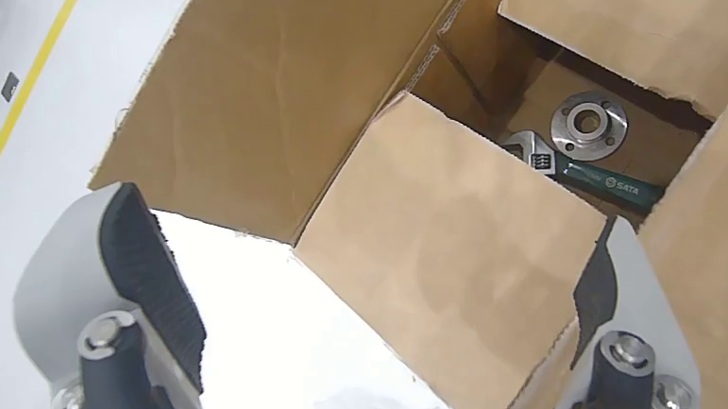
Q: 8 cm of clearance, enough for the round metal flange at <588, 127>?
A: Yes
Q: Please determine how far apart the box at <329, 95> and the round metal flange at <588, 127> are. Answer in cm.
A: Roughly 21.3 cm
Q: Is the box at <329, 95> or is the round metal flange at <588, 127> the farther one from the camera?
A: The round metal flange
